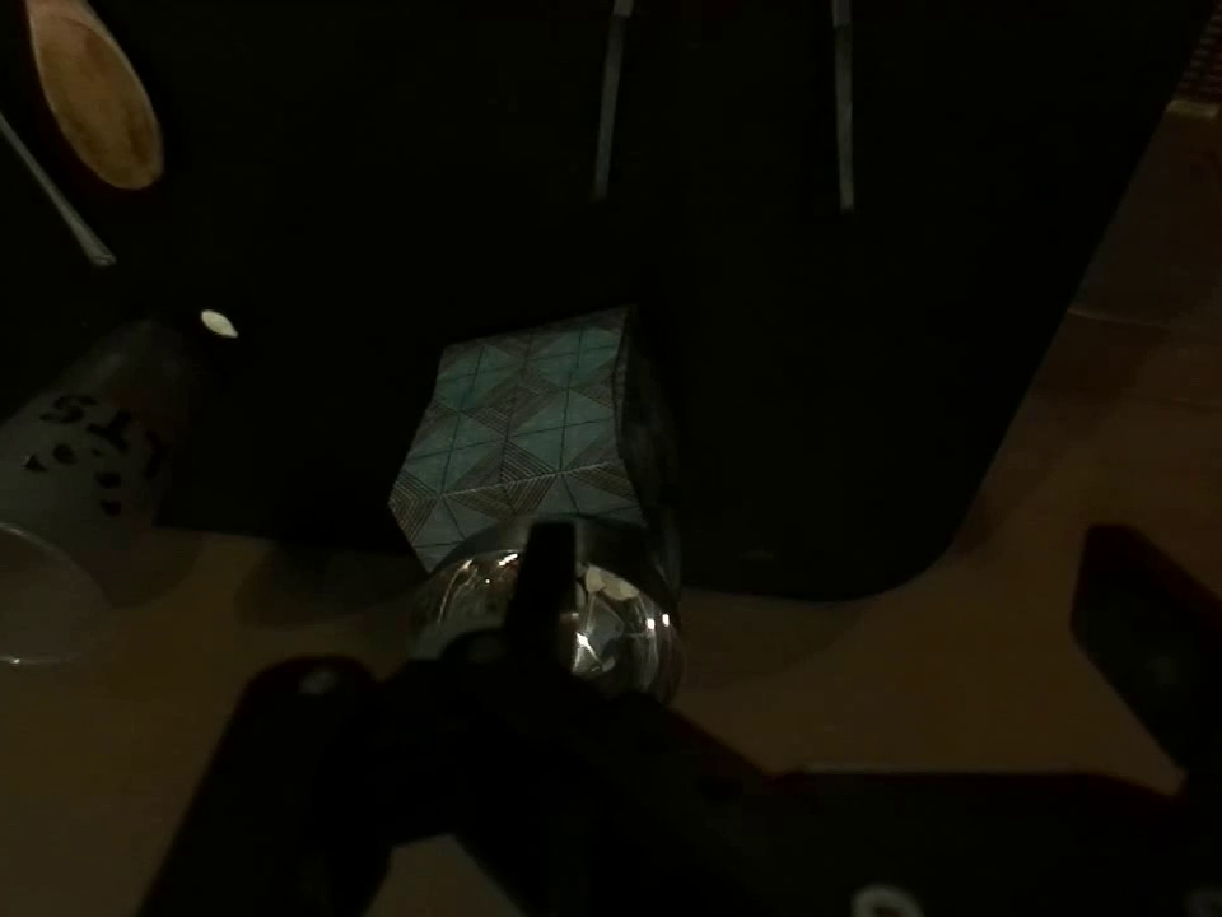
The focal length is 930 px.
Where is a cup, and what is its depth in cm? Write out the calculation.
Position in the image: (4, 558)
Edges: (5, 423), (126, 575)
Size in pixels = √((126 − 5)² + (575 − 423)²) = 194 px
True size ≈ 8.7 cm
Depth = focal length × true size ÷ size in pixels = 930 × 8.7 ÷ 194 = 41.7 cm
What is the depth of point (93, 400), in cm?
44.9
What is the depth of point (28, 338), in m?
0.53
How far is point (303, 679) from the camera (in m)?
0.11
